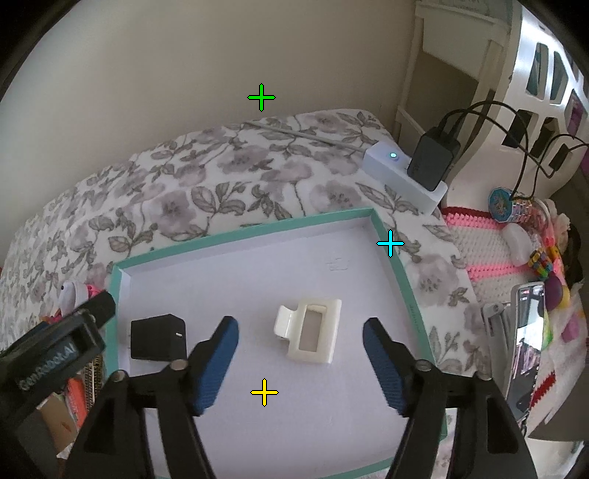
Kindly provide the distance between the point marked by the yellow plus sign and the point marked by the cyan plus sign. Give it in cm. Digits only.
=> 17.3
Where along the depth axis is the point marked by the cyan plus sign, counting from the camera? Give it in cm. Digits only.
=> 19.7
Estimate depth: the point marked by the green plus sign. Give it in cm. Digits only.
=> 35.1
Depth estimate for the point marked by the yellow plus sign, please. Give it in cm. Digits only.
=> 16.6
